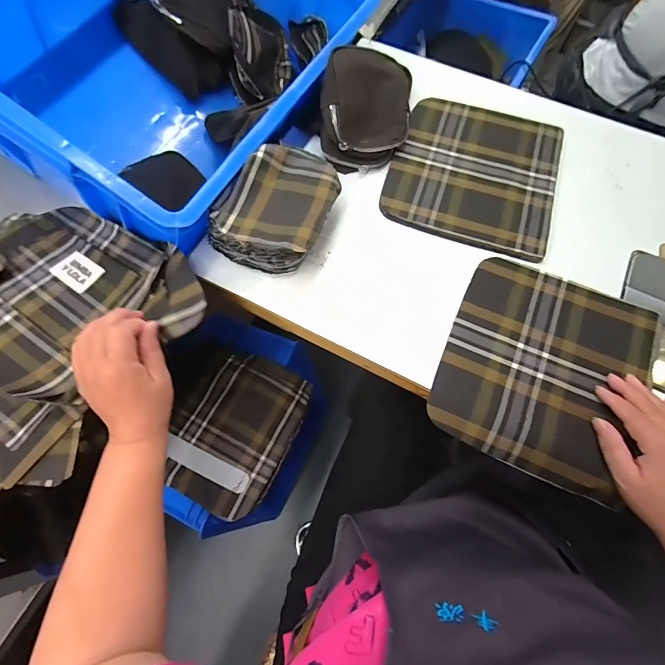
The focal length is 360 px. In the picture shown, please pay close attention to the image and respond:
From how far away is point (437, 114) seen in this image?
1.803 ft

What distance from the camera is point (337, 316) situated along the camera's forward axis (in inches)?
17.64

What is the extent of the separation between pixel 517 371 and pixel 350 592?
0.295 m

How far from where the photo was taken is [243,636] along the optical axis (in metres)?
0.894

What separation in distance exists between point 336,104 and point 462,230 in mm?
237

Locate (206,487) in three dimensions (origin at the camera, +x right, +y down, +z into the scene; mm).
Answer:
(-189, 234, 540)

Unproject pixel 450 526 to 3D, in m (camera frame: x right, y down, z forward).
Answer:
(0.142, 0.234, 0.432)

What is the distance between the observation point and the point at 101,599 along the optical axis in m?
0.300

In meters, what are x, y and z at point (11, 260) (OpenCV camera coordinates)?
(-0.407, -0.091, 0.456)

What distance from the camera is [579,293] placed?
450mm

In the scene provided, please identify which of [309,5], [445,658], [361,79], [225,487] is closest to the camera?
[445,658]

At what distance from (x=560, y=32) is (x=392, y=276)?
4.610 ft

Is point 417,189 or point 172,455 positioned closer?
point 417,189

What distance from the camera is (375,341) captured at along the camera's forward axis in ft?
1.442

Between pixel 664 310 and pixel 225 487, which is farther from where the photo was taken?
pixel 225 487

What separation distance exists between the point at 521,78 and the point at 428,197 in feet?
1.847

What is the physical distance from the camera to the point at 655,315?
43.2cm

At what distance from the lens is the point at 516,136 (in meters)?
0.526

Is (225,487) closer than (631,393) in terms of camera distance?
No

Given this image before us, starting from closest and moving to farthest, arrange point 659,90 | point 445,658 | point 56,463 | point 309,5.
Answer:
point 445,658
point 56,463
point 309,5
point 659,90

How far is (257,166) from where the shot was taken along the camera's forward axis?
43.6cm

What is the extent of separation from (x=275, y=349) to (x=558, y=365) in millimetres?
452

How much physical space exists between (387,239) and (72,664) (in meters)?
0.506
